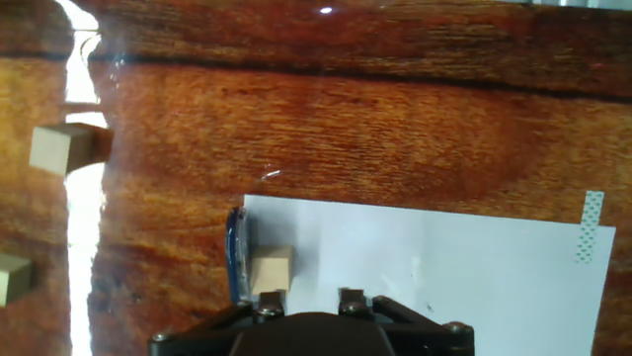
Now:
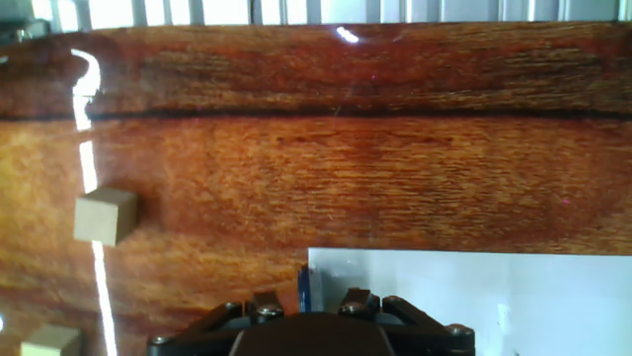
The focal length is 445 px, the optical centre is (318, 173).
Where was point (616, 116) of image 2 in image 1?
[523, 89]
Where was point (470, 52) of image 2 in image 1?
[396, 23]
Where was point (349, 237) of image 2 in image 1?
[281, 187]
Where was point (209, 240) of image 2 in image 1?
[154, 181]
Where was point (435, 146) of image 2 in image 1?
[362, 107]
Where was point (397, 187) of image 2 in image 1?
[327, 142]
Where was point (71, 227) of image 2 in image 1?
[28, 157]
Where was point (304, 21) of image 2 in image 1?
out of view
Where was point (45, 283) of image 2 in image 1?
[3, 212]
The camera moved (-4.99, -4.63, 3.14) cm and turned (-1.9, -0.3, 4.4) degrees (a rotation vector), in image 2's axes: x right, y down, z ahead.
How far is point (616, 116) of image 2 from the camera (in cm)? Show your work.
Match in image 1: (523, 89)
Lens distortion: small
Without the rotation = (523, 89) rotated by (1.9, 0.3, -4.4) degrees = (520, 58)
Parallax in x = 520 − 616 = -96 px
Pixels from centre = 520 − 318 = 202 px
Depth = (focal length × move right − pixels from centre × move ahead) ÷ parallax = (445 × (-4.99) − 202 × 3.14) ÷ (-96) = (-2220.55 − 634.28) ÷ (-96) = -2854.83 ÷ (-96) = 29.7 cm
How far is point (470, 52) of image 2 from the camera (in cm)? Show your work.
Match in image 1: (396, 23)
Lens distortion: small
Without the rotation = (396, 23) rotated by (1.9, 0.3, -4.4) degrees = (387, 1)
Parallax in x = 387 − 470 = -83 px
Pixels from centre = 387 − 318 = 69 px
Depth = (focal length × move right − pixels from centre × move ahead) ÷ parallax = (445 × (-4.99) − 69 × 3.14) ÷ (-83) = (-2220.55 − 216.66) ÷ (-83) = -2437.21 ÷ (-83) = 29.4 cm
